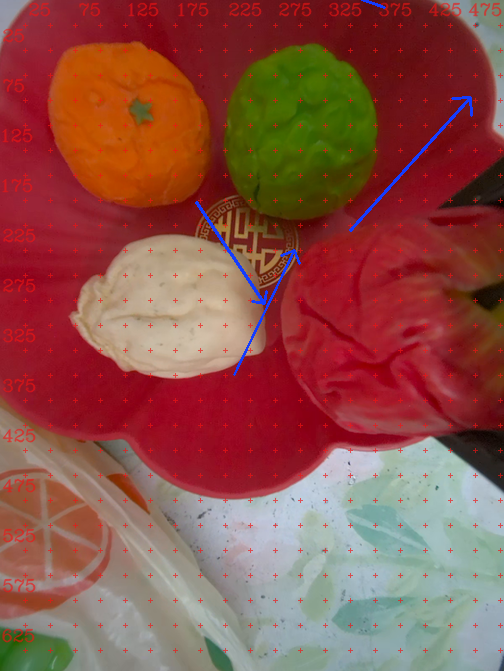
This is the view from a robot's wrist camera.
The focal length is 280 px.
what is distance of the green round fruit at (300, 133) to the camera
11 cm

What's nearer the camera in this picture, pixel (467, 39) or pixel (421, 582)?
pixel (467, 39)

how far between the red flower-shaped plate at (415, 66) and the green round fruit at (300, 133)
8 cm

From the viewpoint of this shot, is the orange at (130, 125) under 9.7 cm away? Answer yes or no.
no

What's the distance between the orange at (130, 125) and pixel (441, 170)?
14 cm

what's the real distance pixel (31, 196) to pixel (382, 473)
24 cm

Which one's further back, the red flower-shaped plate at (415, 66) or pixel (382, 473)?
pixel (382, 473)

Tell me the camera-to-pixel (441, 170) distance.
14 cm

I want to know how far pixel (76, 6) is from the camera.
13 cm

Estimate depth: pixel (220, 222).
17 cm

